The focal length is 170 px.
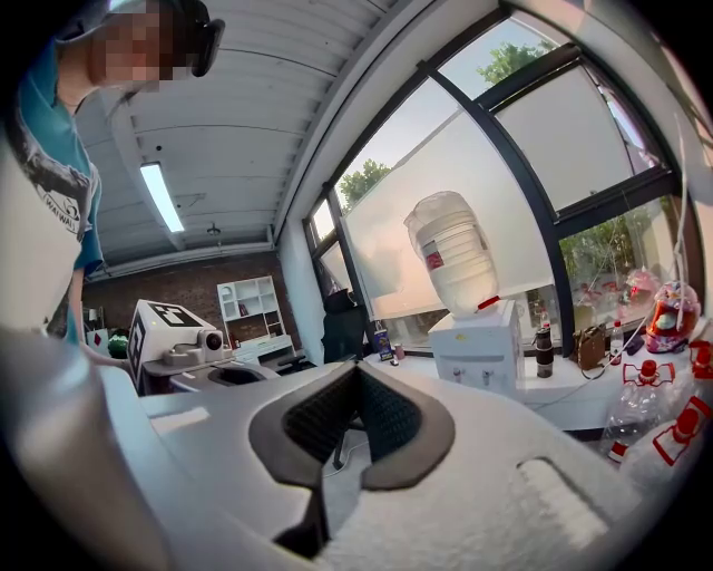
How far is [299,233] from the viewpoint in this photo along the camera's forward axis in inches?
106.73

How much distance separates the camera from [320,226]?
255.6 centimetres

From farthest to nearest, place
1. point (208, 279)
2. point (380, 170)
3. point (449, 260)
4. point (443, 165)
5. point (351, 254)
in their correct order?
point (208, 279), point (351, 254), point (380, 170), point (443, 165), point (449, 260)

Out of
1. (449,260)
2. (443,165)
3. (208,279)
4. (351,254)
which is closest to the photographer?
(449,260)

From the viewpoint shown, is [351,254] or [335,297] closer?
[335,297]

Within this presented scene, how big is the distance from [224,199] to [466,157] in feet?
9.20

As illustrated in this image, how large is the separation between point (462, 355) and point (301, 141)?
2330mm

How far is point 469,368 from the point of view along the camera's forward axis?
0.48 m

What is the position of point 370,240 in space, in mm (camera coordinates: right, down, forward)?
(131, -418, 1688)

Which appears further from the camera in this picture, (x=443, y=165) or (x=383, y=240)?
(x=383, y=240)

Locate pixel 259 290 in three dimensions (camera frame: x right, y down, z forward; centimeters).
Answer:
(-184.6, 17.6, 288.9)

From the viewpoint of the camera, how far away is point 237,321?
8.511ft

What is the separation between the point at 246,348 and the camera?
97.26 inches

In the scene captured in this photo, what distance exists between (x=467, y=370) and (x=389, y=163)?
63.03 inches

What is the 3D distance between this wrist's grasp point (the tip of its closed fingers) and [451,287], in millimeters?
550

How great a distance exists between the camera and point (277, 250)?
3.34 metres

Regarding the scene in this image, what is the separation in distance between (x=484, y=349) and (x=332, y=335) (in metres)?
1.22

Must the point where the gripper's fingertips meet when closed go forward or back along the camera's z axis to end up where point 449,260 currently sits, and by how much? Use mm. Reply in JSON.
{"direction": "forward", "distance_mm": 425}

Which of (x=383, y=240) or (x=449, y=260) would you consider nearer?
(x=449, y=260)

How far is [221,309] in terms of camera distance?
8.008 feet

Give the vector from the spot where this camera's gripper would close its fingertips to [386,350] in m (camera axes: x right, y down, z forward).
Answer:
(0.277, 0.609, 1.414)

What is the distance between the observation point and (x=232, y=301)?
2560 mm

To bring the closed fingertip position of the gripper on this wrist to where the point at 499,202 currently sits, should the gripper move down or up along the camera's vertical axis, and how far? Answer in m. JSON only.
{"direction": "up", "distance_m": 0.515}

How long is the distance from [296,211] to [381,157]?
1659 mm

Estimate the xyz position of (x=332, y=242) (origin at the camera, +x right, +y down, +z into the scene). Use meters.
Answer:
(-0.341, -0.527, 2.247)

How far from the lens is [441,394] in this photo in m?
0.06

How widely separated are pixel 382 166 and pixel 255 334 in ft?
10.51
